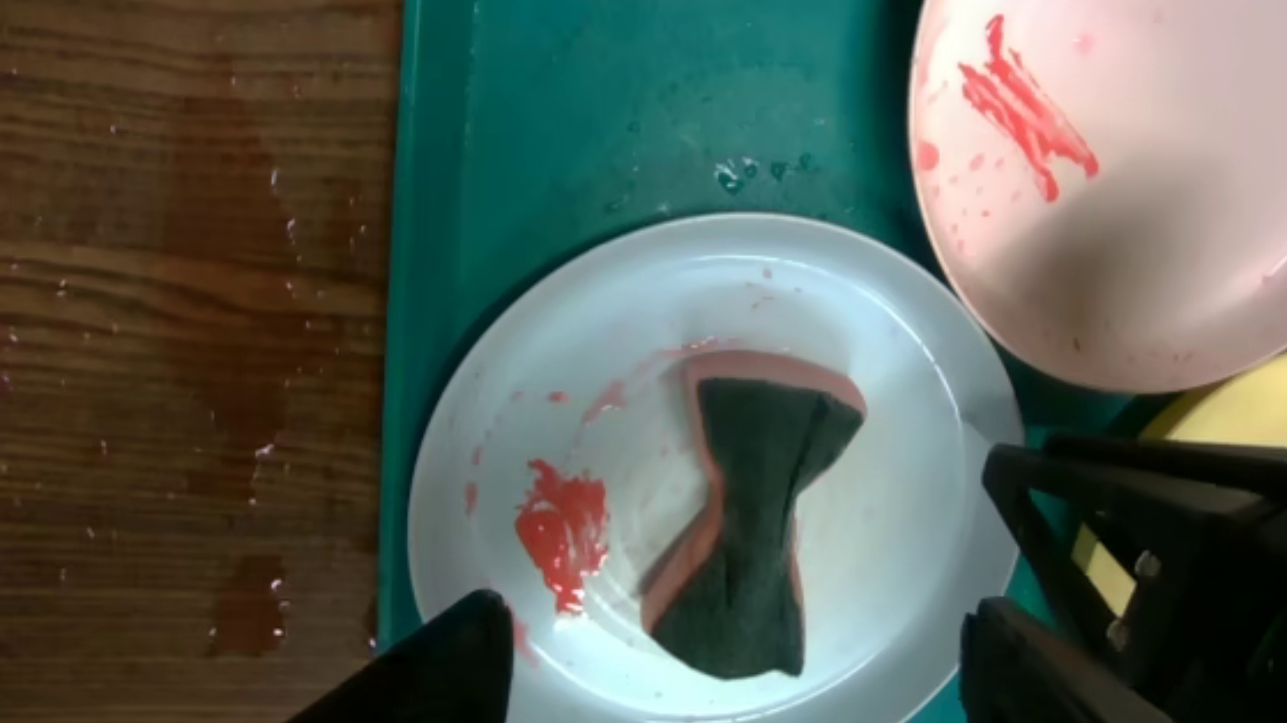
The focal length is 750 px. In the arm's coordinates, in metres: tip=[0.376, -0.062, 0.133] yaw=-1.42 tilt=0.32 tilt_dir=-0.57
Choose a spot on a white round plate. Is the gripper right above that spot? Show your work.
White round plate: pixel (733, 282)
Spot straight below the gripper: (639, 384)
Gap right in the picture: about 0.028 m
Gap up in the picture: about 0.031 m
Picture right, in the arm's axes = (cos(yaw), sin(yaw)) = (cos(-1.42), sin(-1.42)) = (0.150, -0.989)
Picture up, in the arm's axes = (-sin(yaw), cos(yaw)) = (0.989, 0.150)
Move = gap right * picture right + gap up * picture up = 0.028 * (0.150, -0.989) + 0.031 * (0.989, 0.150) = (0.035, -0.023) m
New position = tip + move = (0.376, -0.062) + (0.035, -0.023) = (0.411, -0.085) m
Length of the move = sqrt(0.035^2 + (-0.023)^2) = 0.042 m
Lined up (within 0.02 m)? 0.042 >= 0.02, so no
